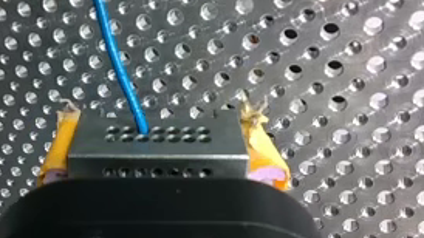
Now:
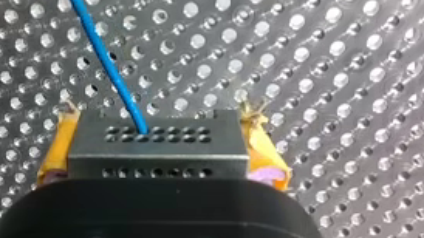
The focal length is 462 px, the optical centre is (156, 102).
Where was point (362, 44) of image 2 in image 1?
out of view
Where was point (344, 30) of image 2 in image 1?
out of view
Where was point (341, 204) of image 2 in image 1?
out of view
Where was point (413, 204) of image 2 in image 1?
out of view
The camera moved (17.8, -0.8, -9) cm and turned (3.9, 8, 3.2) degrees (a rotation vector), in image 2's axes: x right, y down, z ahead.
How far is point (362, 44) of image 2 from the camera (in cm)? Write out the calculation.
Match in image 1: out of view, so can't triangulate
Depth by eye ≈ 27.1 cm
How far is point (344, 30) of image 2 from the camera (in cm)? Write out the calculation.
Match in image 1: out of view, so can't triangulate
Depth by eye ≈ 27.0 cm
